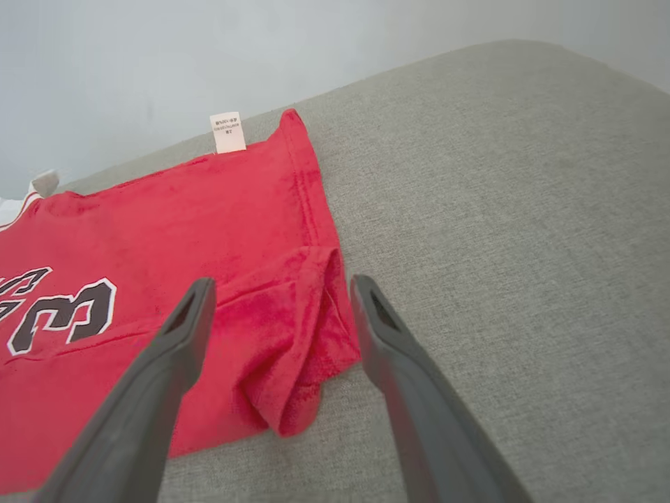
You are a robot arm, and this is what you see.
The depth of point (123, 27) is 42.7 centimetres.
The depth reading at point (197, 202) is 25.6 centimetres.
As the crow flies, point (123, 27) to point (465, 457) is 57.3 centimetres.
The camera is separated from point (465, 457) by 5.8 centimetres.
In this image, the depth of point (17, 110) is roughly 45.2 centimetres.
